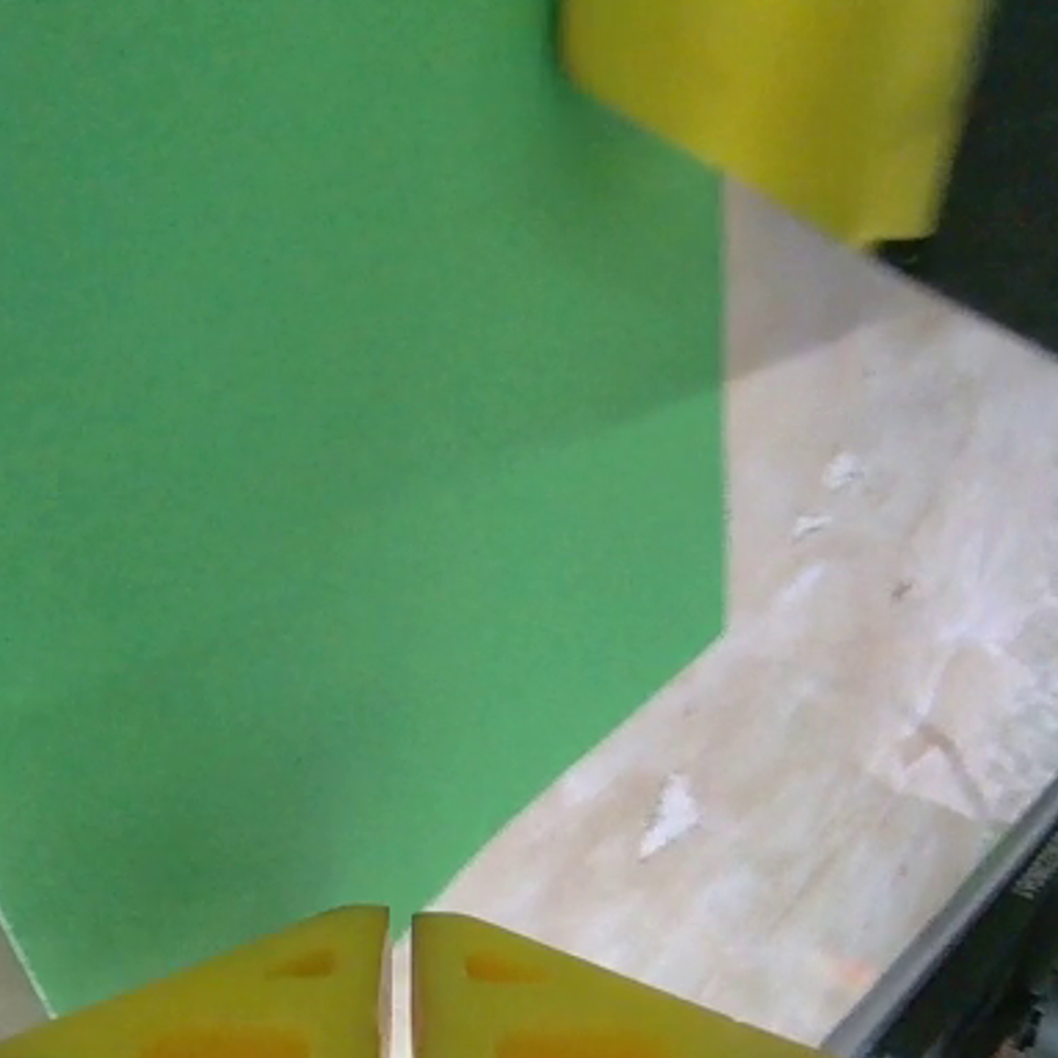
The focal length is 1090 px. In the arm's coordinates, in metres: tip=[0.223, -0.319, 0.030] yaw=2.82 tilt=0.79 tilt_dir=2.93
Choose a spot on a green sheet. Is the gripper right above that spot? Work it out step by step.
Green sheet: at (211, 349)
Going straight down, the gripper lands at: (287, 881)
Gap right in the image ≈ -0.006 m
Gap up in the image ≈ 0.052 m
Image right, in the arm's axes = (cos(yaw), sin(yaw)) = (cos(2.82), sin(2.82)) = (-0.949, 0.316)
Image up, in the arm's axes = (-sin(yaw), cos(yaw)) = (-0.316, -0.949)
Move = gap right * image right + gap up * image up = -0.006 * (-0.949, 0.316) + 0.052 * (-0.316, -0.949) = (-0.011, -0.051) m
Target = tip + move = (0.223, -0.319) + (-0.011, -0.051) = (0.212, -0.370) m
Distance to move = sqrt((-0.011)^2 + (-0.051)^2) = 0.052 m
Lined up (within 0.02 m)? 0.052 >= 0.02, so no
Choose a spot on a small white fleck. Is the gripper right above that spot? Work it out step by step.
Small white fleck: at (678, 813)
Going straight down, the gripper lands at: (287, 881)
Gap right in the image ≈ 0.071 m
Gap up in the image ≈ -0.025 m (measured in the arm's xy plane; from this camera angle, the point appears above the landing spot)
Image right, in the arm's axes = (cos(yaw), sin(yaw)) = (cos(2.82), sin(2.82)) = (-0.949, 0.316)
Image up, in the arm's axes = (-sin(yaw), cos(yaw)) = (-0.316, -0.949)
Move = gap right * image right + gap up * image up = 0.071 * (-0.949, 0.316) + (-0.025) * (-0.316, -0.949) = (-0.059, 0.046) m
Target = tip + move = (0.223, -0.319) + (-0.059, 0.046) = (0.164, -0.273) m
Distance to move = sqrt((-0.059)^2 + 0.046^2) = 0.075 m
Lined up (within 0.02 m)? 0.075 >= 0.02, so no
